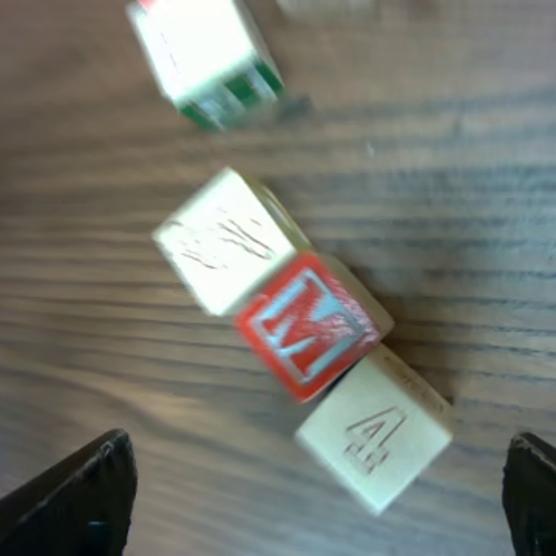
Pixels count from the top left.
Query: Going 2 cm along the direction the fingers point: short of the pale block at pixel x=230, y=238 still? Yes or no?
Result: yes
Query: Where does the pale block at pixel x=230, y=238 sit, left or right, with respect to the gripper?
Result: The pale block at pixel x=230, y=238? left.
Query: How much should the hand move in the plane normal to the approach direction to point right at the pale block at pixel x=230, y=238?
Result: You'd move 2.4 cm left and 2.3 cm up.
